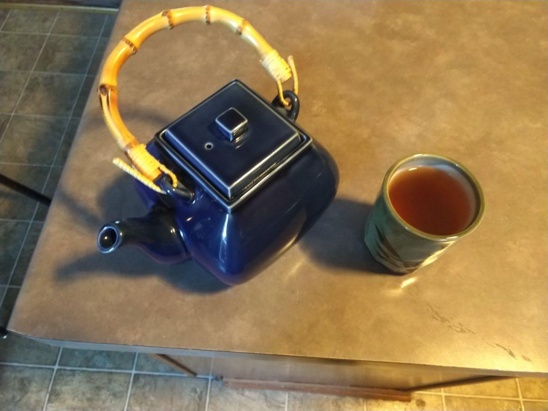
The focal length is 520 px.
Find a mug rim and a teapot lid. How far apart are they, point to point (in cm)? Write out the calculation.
Mug rim: at (424, 233), depth ≈ 35.5 cm
Teapot lid: at (233, 140), depth ≈ 35.5 cm
Offset across the image ≈ 14.6 cm
Depth offset = 35.5 - 35.5 = 0.0 cm
Distance = √(offset across the image² + depth offset²) = √(14.6² + 0.0²) = 14.6 cm
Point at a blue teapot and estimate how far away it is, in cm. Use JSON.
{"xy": [226, 185], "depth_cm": 34.3}
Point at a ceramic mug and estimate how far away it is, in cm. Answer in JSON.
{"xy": [407, 237], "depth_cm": 36.4}
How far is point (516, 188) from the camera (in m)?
0.465
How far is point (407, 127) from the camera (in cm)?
49.6
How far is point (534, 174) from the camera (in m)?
0.473
